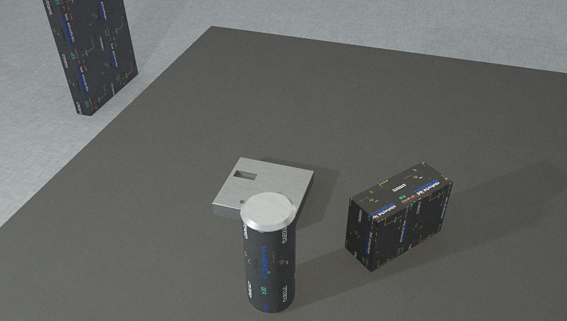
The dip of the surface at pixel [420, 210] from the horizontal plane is 90 degrees.
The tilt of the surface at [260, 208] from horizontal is 0 degrees.
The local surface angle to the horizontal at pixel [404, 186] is 0 degrees.
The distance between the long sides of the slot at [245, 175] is 0.5 inches.
